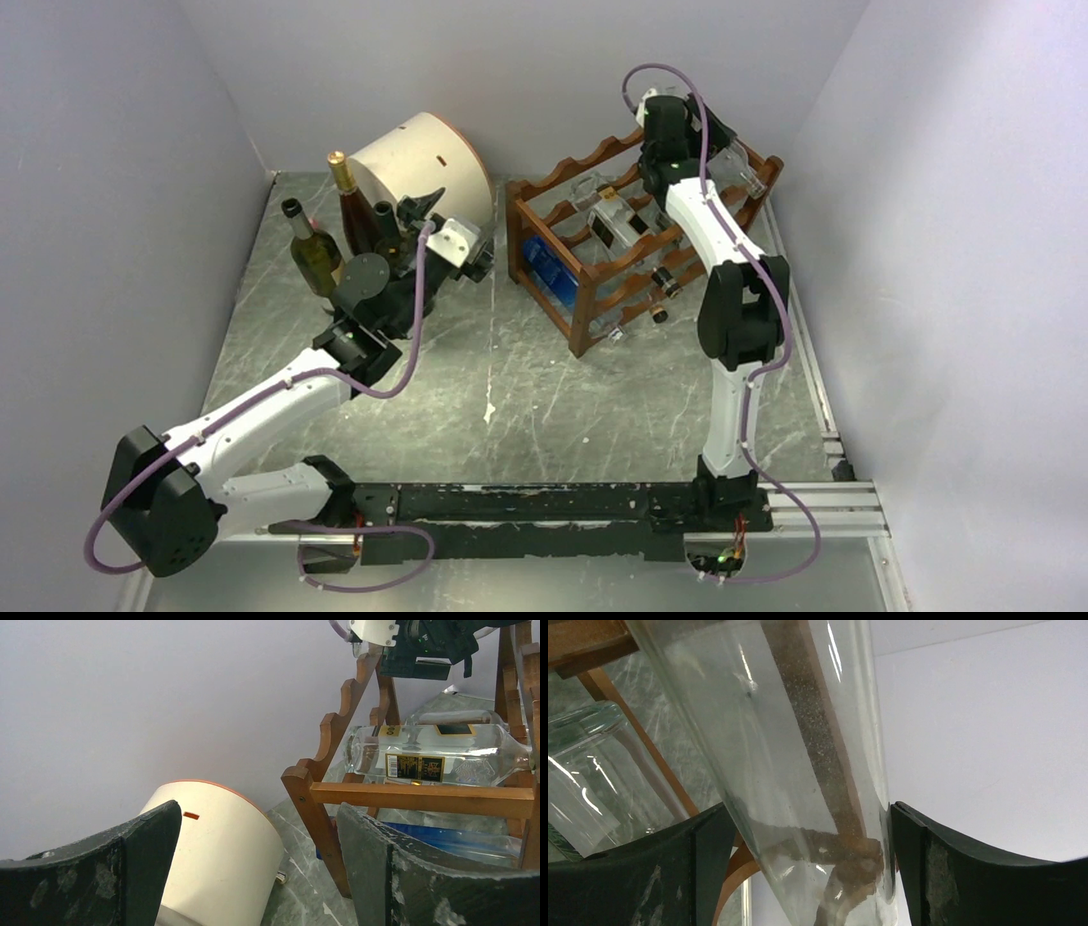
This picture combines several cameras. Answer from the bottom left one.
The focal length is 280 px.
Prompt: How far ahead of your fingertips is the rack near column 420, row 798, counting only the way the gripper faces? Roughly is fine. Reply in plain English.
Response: 5 cm ahead.

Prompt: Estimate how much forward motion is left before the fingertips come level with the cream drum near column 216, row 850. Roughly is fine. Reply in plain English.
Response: Something like 6 cm.

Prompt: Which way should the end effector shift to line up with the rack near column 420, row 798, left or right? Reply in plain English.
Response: Going by the photo, right.

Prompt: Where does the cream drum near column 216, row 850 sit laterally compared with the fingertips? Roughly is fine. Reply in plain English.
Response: 6 cm to the left, roughly.

